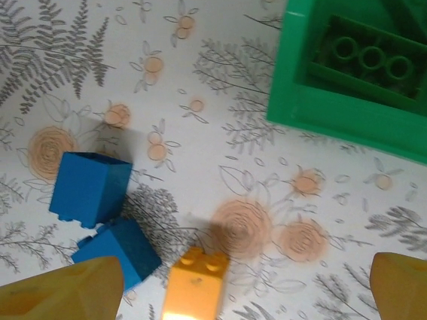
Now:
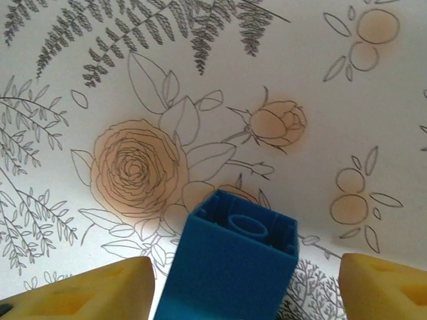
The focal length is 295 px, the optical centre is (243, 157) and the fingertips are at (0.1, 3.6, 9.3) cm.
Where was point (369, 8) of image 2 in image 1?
[148, 57]
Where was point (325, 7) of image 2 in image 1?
[129, 59]
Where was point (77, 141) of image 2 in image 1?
[20, 143]
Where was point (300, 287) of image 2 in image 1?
[141, 198]
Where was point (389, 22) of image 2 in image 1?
[158, 62]
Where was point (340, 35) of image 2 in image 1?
[138, 70]
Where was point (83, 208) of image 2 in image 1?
[26, 180]
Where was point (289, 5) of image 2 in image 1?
[114, 61]
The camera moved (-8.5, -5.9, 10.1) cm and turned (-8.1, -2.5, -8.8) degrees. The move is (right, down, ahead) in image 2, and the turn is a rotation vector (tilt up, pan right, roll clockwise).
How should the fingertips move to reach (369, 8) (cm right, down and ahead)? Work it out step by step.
Match in image 1: (148, 57)
Lens distortion: small
Corrected for the turn = (148, 57) rotated by (8.1, 2.5, 8.8) degrees = (177, -4)
Shift in x = 177 − 369 = -192 px
Pixels from centre = 177 − 243 = -66 px
Depth = (focal length × move right − pixels from centre × move ahead) / shift = (295 × (-8.5) − (-66) × 10.1) / (-192) = (-2507.5 − (-666.6)) / (-192) = -1840.9 / (-192) = 9.6 cm
Right of the camera = (x − centre x) × depth / focal length = (369 − 243) × 9.6 / 295 = 4.1 cm
Down from the camera = (y − centre y) × depth / focal length = (8 − 157) × 9.6 / 295 = -4.8 cm
Offset = (right, down, depth) − fingertips = (4.1, -4.8, 9.6) − (0.1, 3.6, 9.3) = (4.0, -8.4, 0.3) cm
Would closing now pinch that exact spot? no
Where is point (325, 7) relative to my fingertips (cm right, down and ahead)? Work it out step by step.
Match in image 1: (129, 59)
Lens distortion: small
Corrected for the turn = (129, 59) rotated by (8.1, 2.5, 8.8) degrees = (157, -4)
Shift in x = 157 − 325 = -168 px
Pixels from centre = 157 − 243 = -86 px
Depth = (focal length × move right − pixels from centre × move ahead) / shift = (295 × (-8.5) − (-86) × 10.1) / (-168) = (-2507.5 − (-868.6)) / (-168) = -1638.9 / (-168) = 9.8 cm
Right of the camera = (x − centre x) × depth / focal length = (325 − 243) × 9.8 / 295 = 2.7 cm
Down from the camera = (y − centre y) × depth / focal length = (7 − 157) × 9.8 / 295 = -5.0 cm
Offset = (right, down, depth) − fingertips = (2.7, -5.0, 9.8) − (0.1, 3.6, 9.3) = (2.6, -8.6, 0.5) cm
Would closing now pinch that exact spot? no
